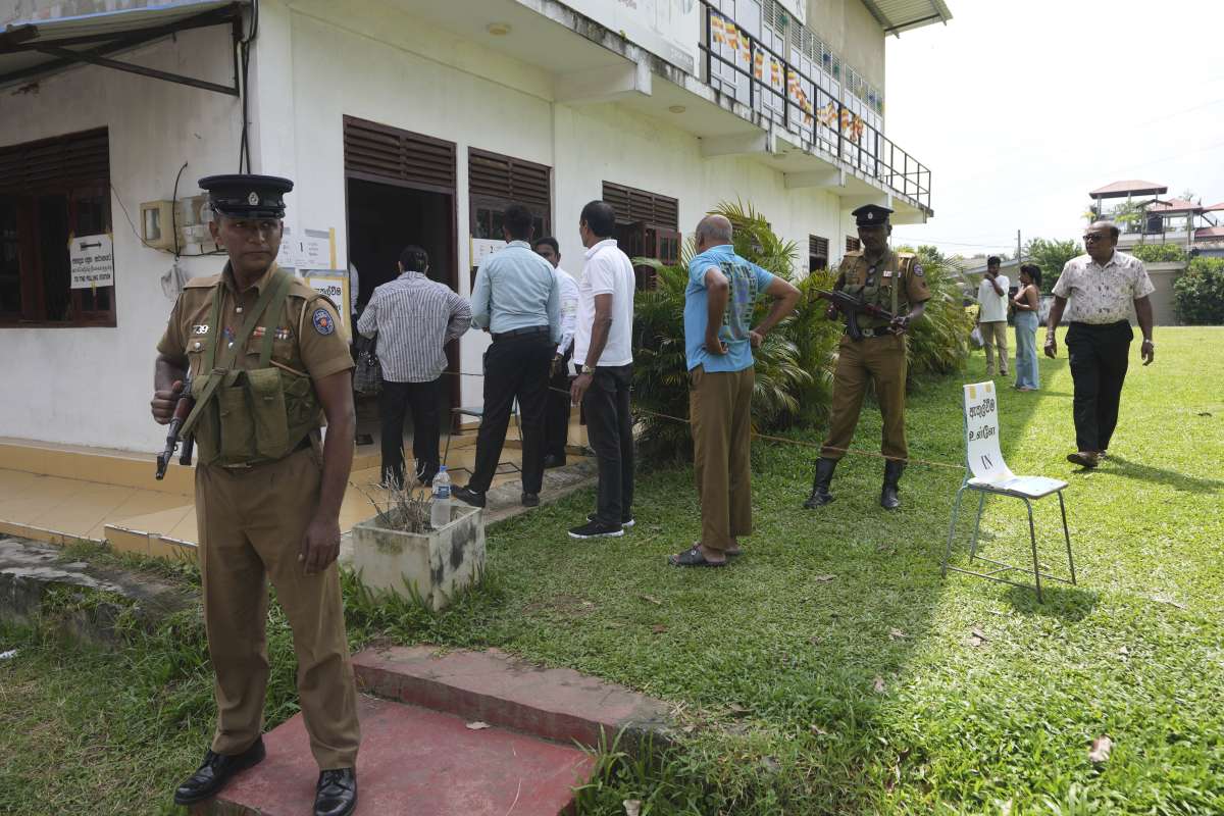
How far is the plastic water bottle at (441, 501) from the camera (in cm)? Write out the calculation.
Edges: (442, 464), (438, 529)
True span ≈ 30.4 cm
Span in pixels = √((442 - 438)² + (529 - 464)²) = 65 px
Focal length ≈ 840 px
Distance from the camera = focal length × true span / span in pixels = 840 × 30.4 / 65 = 392.9 cm
